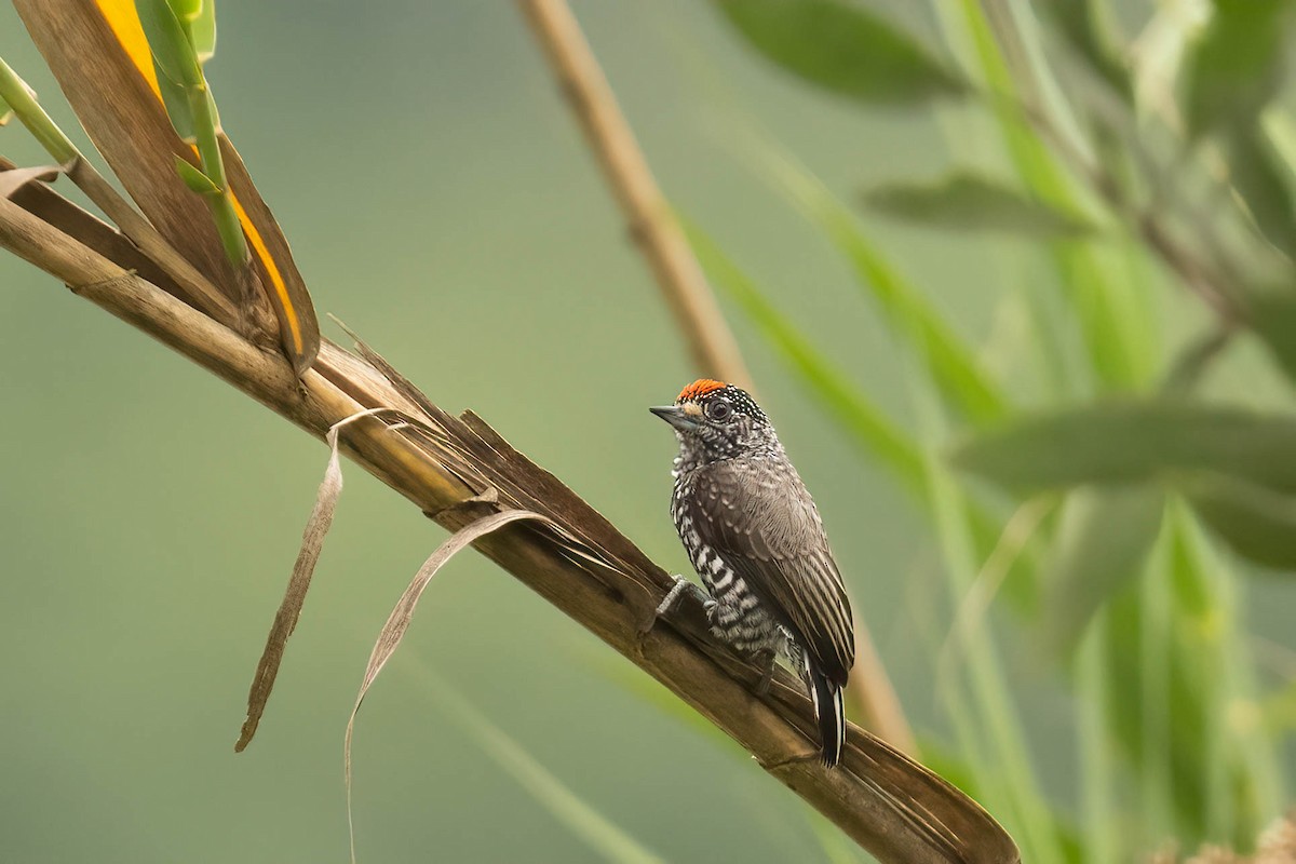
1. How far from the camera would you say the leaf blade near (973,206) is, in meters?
0.531 meters.
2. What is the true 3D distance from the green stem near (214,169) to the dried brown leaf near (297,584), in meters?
0.098 meters.
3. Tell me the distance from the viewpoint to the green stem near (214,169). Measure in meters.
0.437 meters.
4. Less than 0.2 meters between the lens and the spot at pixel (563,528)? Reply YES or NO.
NO.
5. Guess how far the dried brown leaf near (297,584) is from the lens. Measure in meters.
0.432 meters.
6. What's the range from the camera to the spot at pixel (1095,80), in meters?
0.509 meters.
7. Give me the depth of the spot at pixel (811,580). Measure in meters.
0.577 meters.
